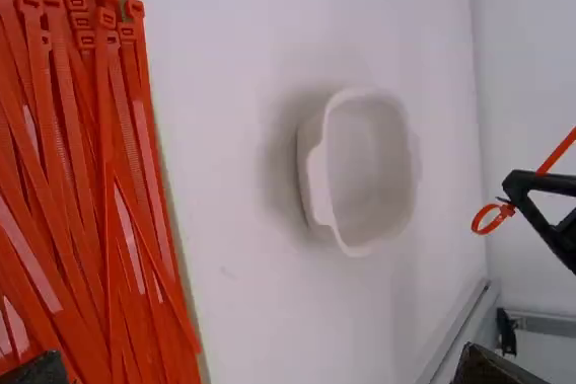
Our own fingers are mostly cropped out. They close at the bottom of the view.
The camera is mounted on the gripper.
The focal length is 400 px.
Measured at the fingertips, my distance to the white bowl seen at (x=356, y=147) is thirty-six centimetres.
